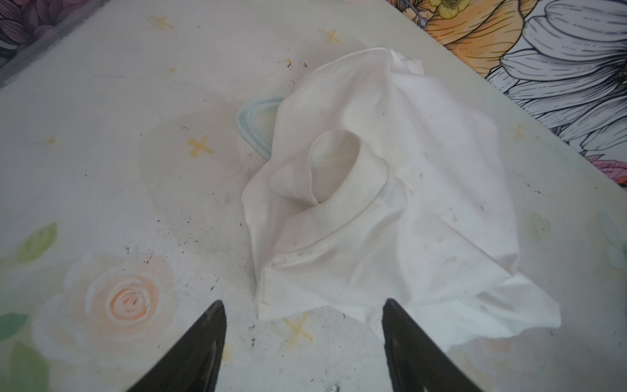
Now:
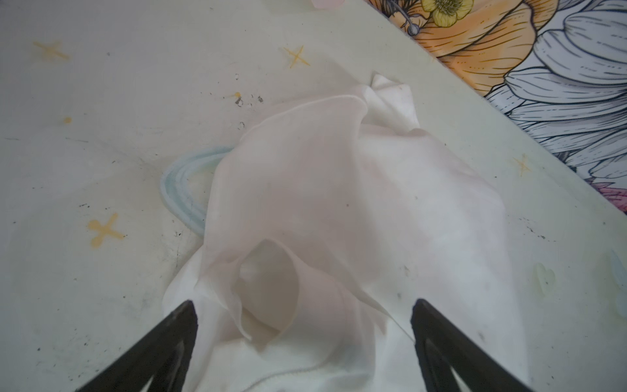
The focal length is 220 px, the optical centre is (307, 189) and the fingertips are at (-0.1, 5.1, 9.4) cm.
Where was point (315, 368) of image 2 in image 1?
[366, 208]
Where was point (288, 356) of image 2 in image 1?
[346, 204]
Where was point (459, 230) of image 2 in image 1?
[464, 139]
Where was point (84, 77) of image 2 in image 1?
[184, 41]
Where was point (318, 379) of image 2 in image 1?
[366, 226]
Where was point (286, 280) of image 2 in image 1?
[341, 164]
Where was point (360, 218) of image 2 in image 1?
[392, 123]
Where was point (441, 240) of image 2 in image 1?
[451, 145]
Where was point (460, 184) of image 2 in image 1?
[464, 110]
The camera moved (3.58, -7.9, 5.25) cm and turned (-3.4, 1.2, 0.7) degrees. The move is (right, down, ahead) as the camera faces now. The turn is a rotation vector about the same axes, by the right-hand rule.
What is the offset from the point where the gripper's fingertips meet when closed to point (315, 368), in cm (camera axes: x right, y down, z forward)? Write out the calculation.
Match in image 1: (366, 208)
Lens distortion: small
Corrected for the turn = (366, 208) rotated by (3.4, -1.2, -0.7) degrees = (361, 194)
Parallax in y = 194 - 368 = -174 px
Pixels from centre = 194 - 189 = 5 px
Depth = (focal length * move down - pixels from centre * move ahead) / parallax = (220 * (-7.9) - 5 * 5.25) / (-174) = (-1738 - 26.25) / (-174) = -1764.25 / (-174) = 10.1 cm
Right of the camera ≈ 0.4 cm
Down from the camera ≈ 7.7 cm
From the fingertips = (right, down, depth) - fingertips = (0.4, 7.7, 10.1) - (-0.1, 5.1, 9.4) = (0.5, 2.6, 0.7) cm
Between the fingers? no
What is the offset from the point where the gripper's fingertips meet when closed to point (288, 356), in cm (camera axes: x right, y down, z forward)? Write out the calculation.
Match in image 1: (346, 204)
Lens distortion: small
Corrected for the turn = (346, 204) rotated by (3.4, -1.2, -0.7) degrees = (341, 190)
Parallax in y = 190 - 356 = -166 px
Pixels from centre = 190 - 189 = 1 px
Depth = (focal length * move down - pixels from centre * move ahead) / parallax = (220 * (-7.9) - 1 * 5.25) / (-166) = (-1738 - 5.25) / (-166) = -1743.25 / (-166) = 10.5 cm
Right of the camera ≈ -0.9 cm
Down from the camera ≈ 7.4 cm
From the fingertips = (right, down, depth) - fingertips = (-0.9, 7.4, 10.5) - (-0.1, 5.1, 9.4) = (-0.8, 2.3, 1.1) cm
Between the fingers? no
